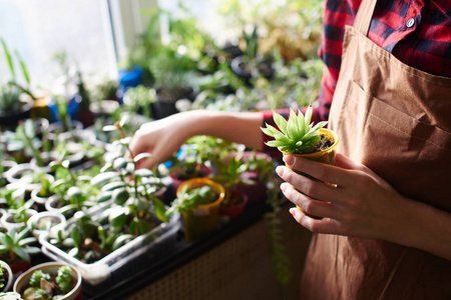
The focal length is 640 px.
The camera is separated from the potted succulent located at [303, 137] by 0.68 metres.
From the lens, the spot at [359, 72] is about 0.78 metres away.
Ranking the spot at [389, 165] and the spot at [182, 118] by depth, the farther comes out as the spot at [182, 118].
